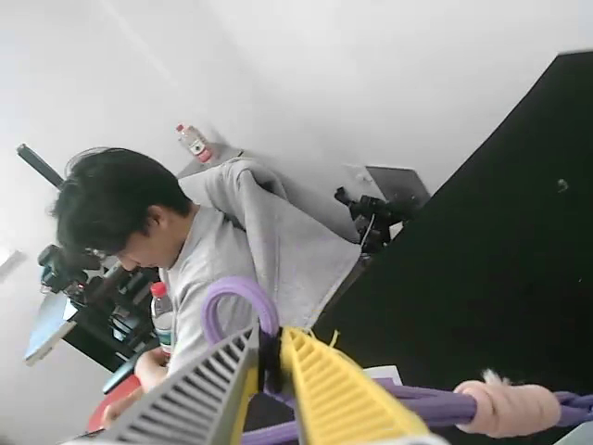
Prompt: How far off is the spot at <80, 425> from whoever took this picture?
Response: 2.53 m from the camera.

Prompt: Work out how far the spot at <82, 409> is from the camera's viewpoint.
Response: It's 2.50 m away.

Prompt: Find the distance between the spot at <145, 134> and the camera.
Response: The depth is 2.10 m.

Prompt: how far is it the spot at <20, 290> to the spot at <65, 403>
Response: They're about 0.74 m apart.

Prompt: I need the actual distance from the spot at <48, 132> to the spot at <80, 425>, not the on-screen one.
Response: Best guess: 1.74 m.

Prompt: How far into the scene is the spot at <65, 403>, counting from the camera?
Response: The spot at <65, 403> sits about 2.45 m away.

